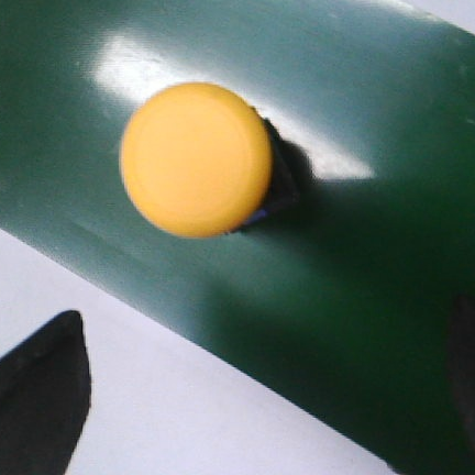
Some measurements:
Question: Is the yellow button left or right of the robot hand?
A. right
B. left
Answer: B. left

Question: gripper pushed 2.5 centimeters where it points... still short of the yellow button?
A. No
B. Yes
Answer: A. No

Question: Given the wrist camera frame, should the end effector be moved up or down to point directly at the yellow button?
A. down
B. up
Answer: B. up

